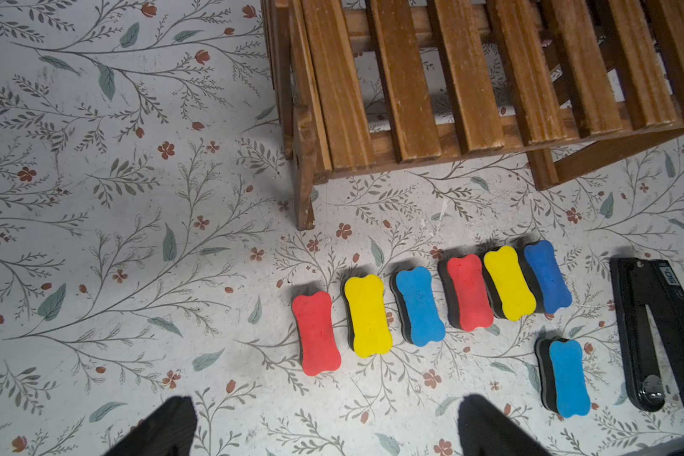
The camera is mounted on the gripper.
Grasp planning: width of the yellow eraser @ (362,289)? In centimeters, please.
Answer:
Approx. 3.4 centimeters
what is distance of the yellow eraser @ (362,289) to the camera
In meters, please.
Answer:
Approx. 0.270 meters
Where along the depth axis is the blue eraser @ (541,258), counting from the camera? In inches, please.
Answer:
Approx. 11.6 inches
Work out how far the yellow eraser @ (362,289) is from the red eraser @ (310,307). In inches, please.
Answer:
Approx. 2.1 inches
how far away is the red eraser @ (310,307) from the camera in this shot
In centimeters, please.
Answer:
Approx. 26.2 centimeters
